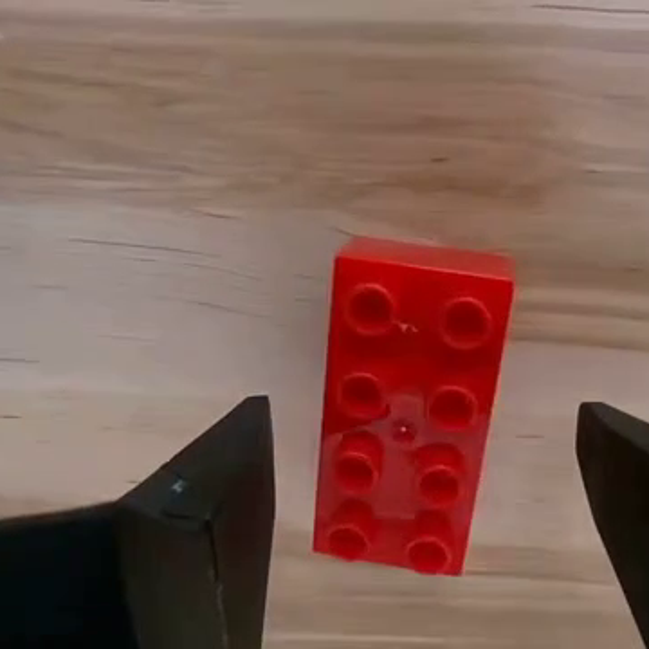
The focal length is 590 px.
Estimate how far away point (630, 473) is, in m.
0.087
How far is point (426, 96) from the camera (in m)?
0.111
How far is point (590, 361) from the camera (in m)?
0.125
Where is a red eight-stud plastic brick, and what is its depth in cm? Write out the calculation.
Pixel: (410, 406)
Endpoints: (325, 395), (491, 417)
Span in pixels = √((491 - 325)² + (417 - 395)²) = 167 px
Physical span ≈ 3.1 cm
Depth = focal length · physical span / span in pixels = 590 · 3.1 / 167 = 11.0 cm
